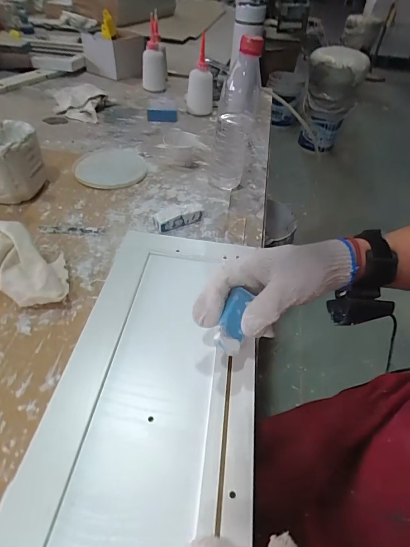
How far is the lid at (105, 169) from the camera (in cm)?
61.0
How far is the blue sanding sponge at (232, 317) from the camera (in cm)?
30.8
